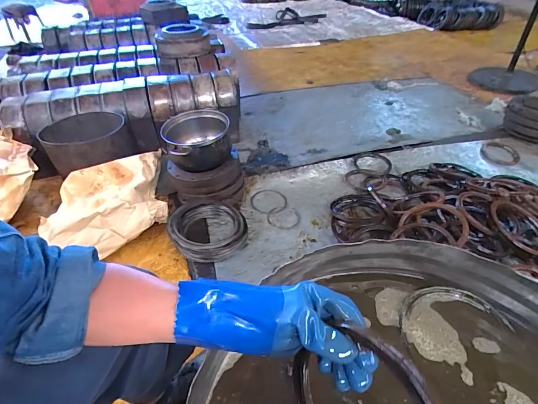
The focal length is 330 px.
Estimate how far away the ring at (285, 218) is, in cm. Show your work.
Edge pixels: (267, 220), (300, 216)
Actual span ≈ 11.3 cm
Span in pixels = sqrt((300 - 267)^2 + (220 - 216)^2) = 33 px
Distance = focal length * actual span / span in pixels = 330 * 11.3 / 33 = 113.0 cm
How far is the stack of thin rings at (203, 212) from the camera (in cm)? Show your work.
Edge pixels: (167, 231), (248, 231)
Actual span ≈ 23.6 cm
Span in pixels = 248 - 167 = 81 px
Distance = focal length * actual span / span in pixels = 330 * 23.6 / 81 = 96.1 cm
